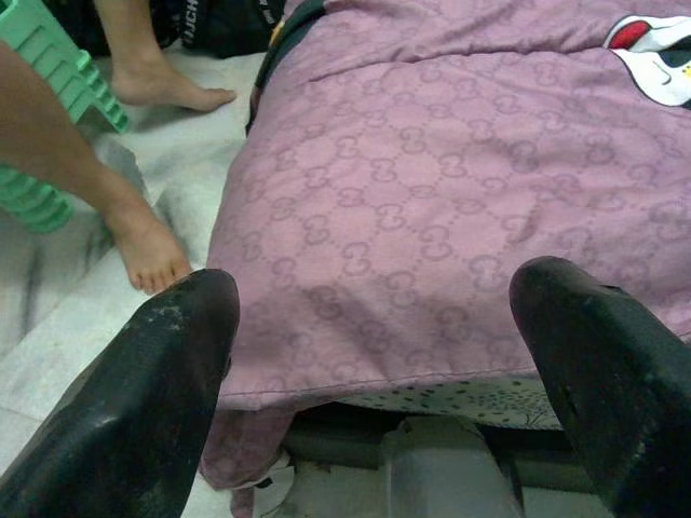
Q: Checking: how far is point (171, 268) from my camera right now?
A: The depth is 69.5 cm.
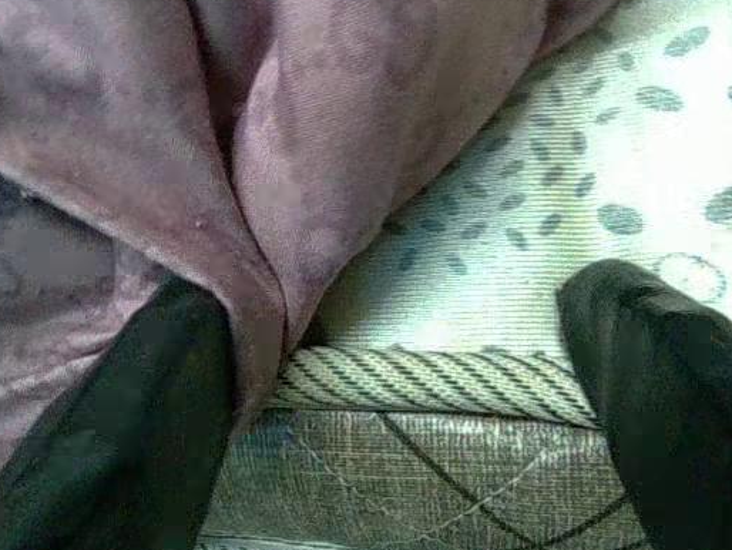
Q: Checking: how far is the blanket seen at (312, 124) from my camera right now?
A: The depth is 7.7 cm.
